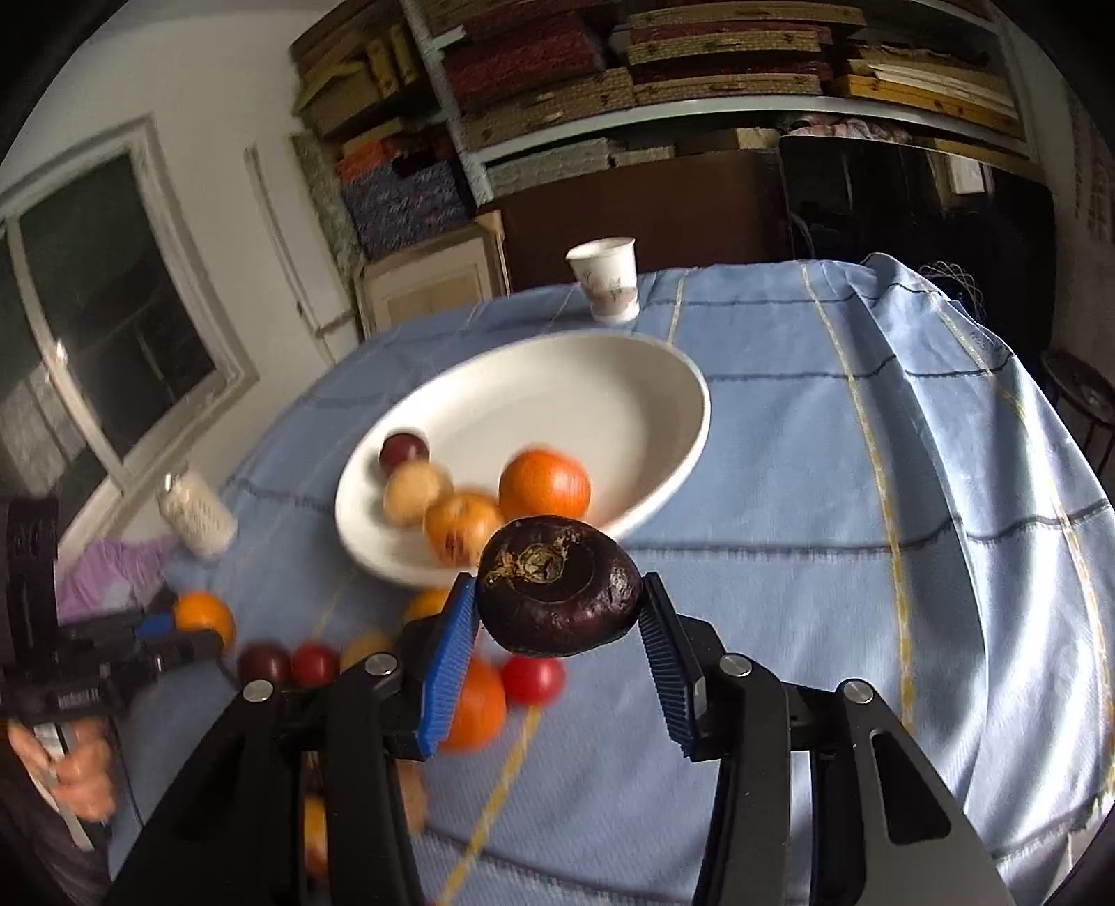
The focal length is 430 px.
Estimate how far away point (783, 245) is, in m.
0.955
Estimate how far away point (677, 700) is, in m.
0.080
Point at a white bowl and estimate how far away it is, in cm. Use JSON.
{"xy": [670, 389], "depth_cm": 28.1}
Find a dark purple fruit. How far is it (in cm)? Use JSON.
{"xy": [558, 585], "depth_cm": 11.2}
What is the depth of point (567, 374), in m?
0.356
